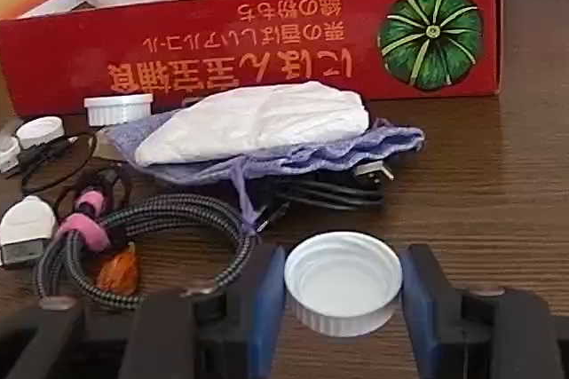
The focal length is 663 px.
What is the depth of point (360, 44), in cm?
37.0
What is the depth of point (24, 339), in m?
0.08
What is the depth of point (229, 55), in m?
0.38
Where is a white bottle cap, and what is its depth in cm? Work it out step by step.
Position in the image: (342, 285)
Edges: (343, 231), (343, 337)
Size in the image = 337 - 231 = 106 px
Real size: about 2.1 cm
Distance = focal length * real size / size in the image = 663 * 2.1 / 106 = 13.1 cm
